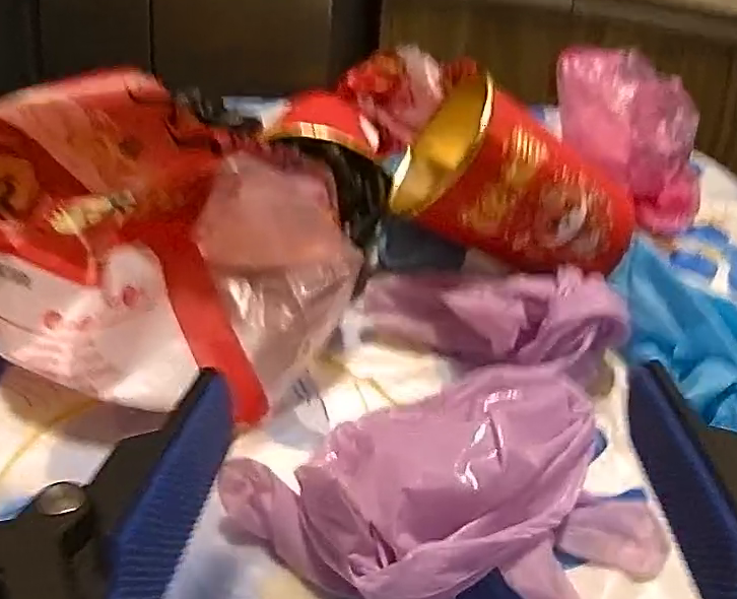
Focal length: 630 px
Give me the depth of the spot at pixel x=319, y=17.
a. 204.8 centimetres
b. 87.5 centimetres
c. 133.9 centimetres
b
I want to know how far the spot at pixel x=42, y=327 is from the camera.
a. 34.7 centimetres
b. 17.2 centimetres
b
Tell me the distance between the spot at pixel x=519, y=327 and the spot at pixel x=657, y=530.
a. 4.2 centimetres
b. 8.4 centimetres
b
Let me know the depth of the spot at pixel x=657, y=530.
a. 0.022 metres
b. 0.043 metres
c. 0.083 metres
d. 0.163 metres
d
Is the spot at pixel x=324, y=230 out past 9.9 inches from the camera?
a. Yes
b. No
b
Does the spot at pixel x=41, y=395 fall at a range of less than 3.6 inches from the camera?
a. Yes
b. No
b
